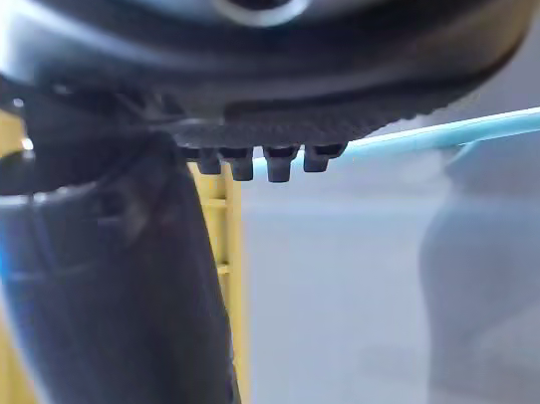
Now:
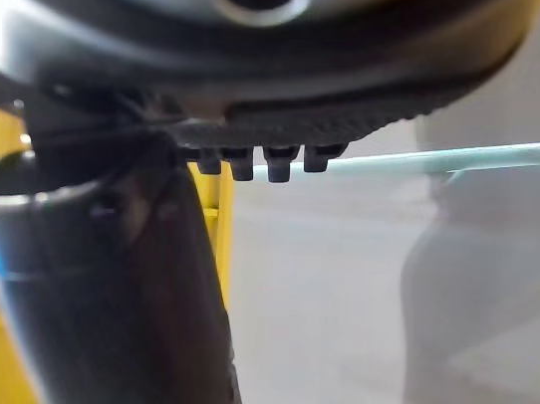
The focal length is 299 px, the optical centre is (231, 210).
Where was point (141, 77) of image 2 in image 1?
on the gripper
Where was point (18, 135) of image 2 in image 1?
out of view
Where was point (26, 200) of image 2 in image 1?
on the gripper
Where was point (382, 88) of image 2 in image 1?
on the gripper
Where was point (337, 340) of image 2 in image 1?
[355, 331]
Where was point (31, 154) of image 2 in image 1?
on the gripper
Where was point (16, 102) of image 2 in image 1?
on the gripper
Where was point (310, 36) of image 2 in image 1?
on the gripper
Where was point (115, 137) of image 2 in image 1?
on the gripper
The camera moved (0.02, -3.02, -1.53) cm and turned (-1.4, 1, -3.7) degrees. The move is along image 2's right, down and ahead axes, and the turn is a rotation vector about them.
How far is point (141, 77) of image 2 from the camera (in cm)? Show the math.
In image 1: it moves with the camera, so can't triangulate
Estimated depth ≈ 4.9 cm
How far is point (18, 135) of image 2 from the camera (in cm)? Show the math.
In image 1: out of view, so can't triangulate
Estimated depth ≈ 19.3 cm
